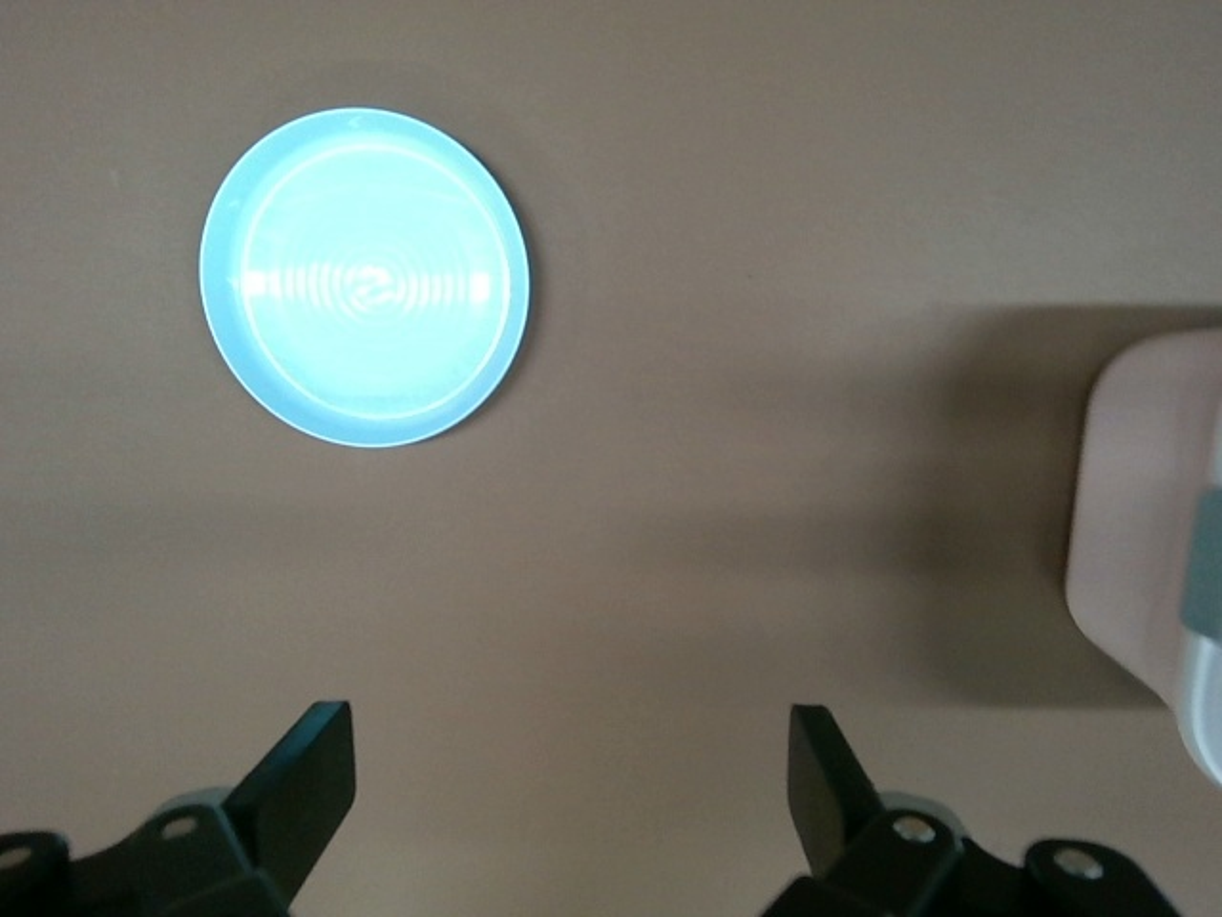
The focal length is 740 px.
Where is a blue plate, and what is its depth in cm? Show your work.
Position in the image: (365, 276)
Edge pixels: (364, 109), (364, 446)
Apparent span = 446 - 109 = 337 px
Real span ~ 18.5 cm
Depth = focal length * real span / apparent span = 740 * 18.5 / 337 = 40.6 cm
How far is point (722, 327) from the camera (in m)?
0.437
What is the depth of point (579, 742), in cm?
48.4
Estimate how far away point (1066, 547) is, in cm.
46.3
